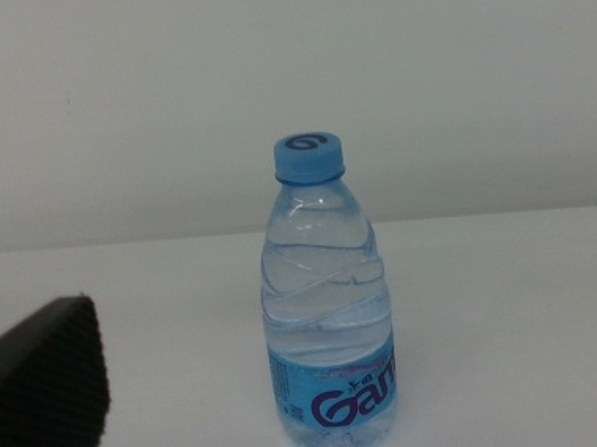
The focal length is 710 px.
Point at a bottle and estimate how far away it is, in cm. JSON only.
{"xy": [328, 320], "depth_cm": 32.4}
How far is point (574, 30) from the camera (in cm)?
59.5
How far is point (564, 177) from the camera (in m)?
0.646
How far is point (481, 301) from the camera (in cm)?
48.2
